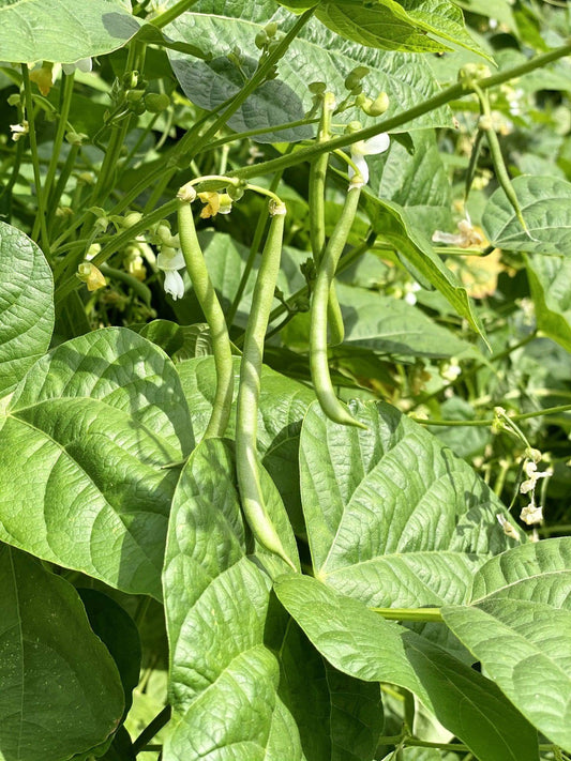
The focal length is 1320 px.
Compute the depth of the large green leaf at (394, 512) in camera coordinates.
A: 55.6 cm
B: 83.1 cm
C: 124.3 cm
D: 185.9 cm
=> A
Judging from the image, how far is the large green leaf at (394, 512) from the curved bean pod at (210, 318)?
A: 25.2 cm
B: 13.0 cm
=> B
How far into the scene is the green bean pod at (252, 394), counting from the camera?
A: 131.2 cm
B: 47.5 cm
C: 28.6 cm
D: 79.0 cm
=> B
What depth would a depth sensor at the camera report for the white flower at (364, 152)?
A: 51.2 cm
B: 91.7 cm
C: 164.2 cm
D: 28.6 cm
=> A
